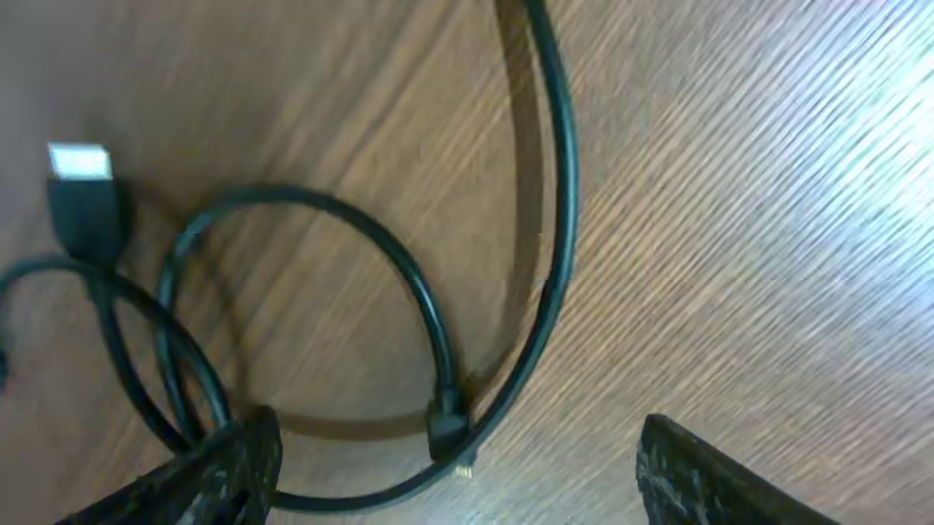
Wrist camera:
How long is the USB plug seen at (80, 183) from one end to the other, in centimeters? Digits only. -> 4.0
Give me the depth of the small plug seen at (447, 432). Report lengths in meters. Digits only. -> 0.157
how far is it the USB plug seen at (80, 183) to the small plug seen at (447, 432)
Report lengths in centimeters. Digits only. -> 14.8
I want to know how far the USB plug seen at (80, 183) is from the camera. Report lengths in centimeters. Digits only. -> 15.6
